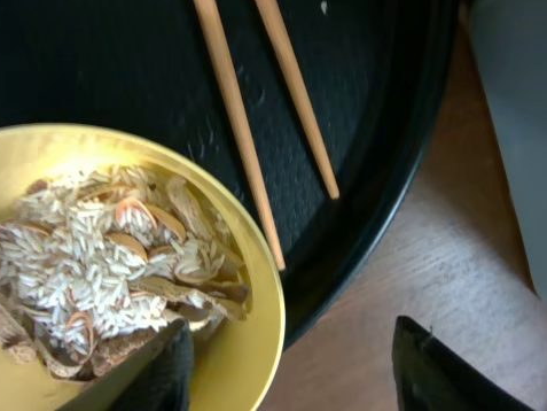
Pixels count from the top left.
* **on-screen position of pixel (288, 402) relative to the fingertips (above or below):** below
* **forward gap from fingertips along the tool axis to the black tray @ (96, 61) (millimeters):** 76
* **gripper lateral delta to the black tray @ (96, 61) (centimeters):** 7 left
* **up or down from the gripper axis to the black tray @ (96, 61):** up
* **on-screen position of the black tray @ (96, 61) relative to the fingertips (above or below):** above
